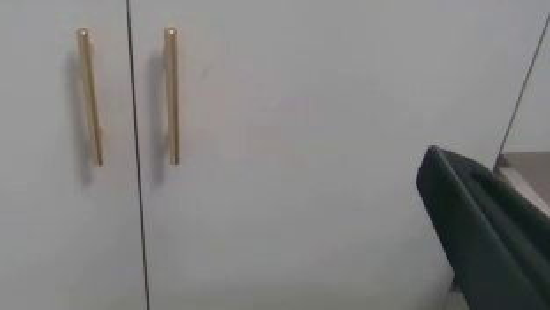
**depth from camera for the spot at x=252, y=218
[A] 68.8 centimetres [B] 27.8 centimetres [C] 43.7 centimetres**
A

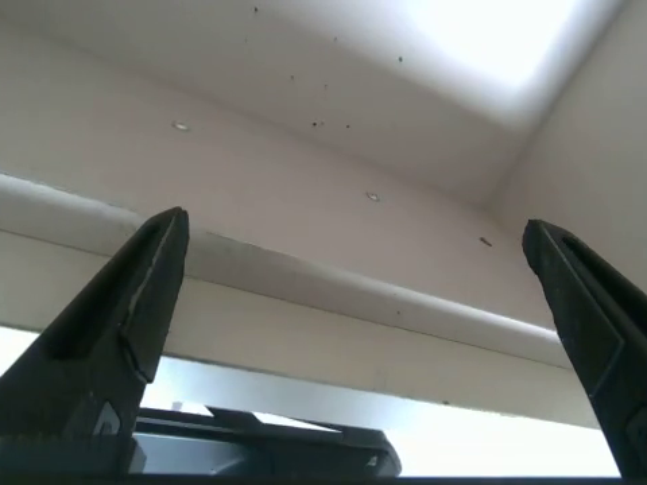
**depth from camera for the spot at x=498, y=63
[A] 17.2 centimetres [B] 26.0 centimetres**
B

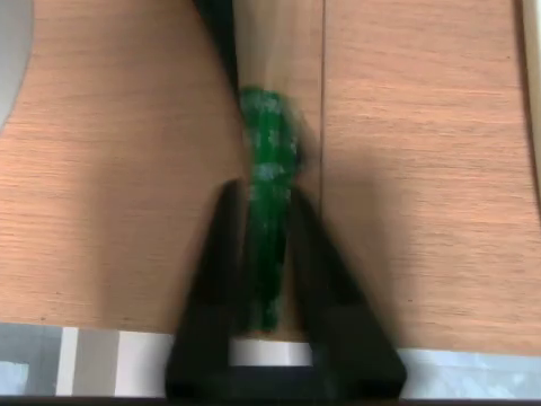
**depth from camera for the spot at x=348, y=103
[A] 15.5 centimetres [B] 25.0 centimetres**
A

